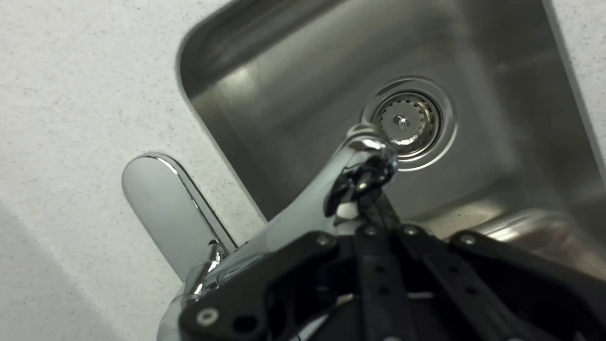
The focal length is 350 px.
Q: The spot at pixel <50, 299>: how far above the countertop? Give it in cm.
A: It's 2.7 centimetres up.
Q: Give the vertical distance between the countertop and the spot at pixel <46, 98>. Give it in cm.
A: It's 0.0 centimetres up.
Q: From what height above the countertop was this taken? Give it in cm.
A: It's 27.9 centimetres up.
